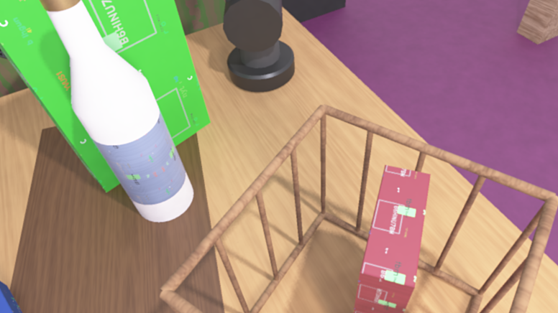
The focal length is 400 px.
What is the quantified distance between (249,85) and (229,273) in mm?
393

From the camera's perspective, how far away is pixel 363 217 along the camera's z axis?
1.659 ft

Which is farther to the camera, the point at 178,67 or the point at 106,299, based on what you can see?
the point at 178,67

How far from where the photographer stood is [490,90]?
5.465ft

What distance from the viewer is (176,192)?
0.503 metres

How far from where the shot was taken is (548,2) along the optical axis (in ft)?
5.610

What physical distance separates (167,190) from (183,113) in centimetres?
14.4

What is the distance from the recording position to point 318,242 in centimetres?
48.9

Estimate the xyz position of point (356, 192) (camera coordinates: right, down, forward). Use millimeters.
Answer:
(102, 48, 531)

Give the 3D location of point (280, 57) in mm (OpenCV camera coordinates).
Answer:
(2, -167, 679)

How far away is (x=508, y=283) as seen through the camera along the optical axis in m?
0.297

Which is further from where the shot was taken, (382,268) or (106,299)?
(106,299)

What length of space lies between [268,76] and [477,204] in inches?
14.22

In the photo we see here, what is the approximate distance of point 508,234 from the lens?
473 mm

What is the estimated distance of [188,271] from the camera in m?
0.275

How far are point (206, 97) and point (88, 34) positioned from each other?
33.5 centimetres

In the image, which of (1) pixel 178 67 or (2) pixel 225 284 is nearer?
(2) pixel 225 284

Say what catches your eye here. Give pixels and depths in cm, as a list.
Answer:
- box (390, 254): 26.9 cm
- bottle (117, 108): 38.5 cm
